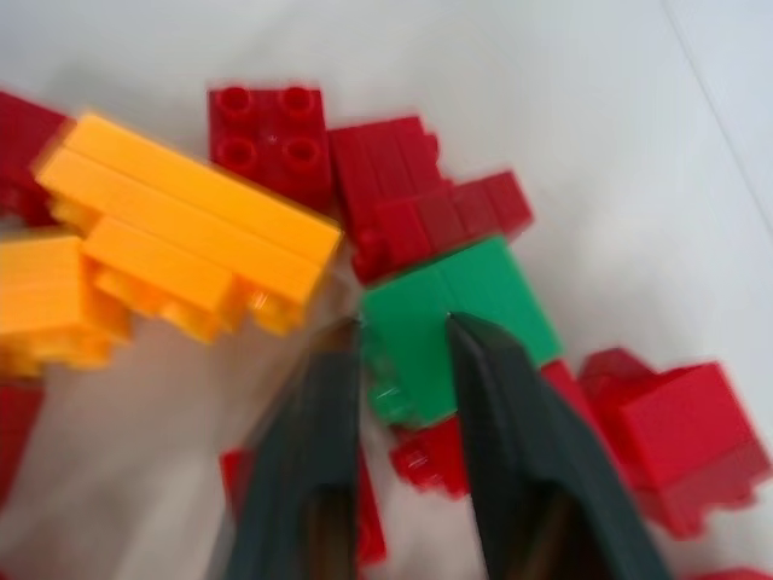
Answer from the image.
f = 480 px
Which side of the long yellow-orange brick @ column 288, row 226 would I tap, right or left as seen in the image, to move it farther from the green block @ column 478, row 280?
Right
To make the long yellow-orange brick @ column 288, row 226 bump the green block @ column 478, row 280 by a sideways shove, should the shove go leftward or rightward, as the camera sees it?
Rightward
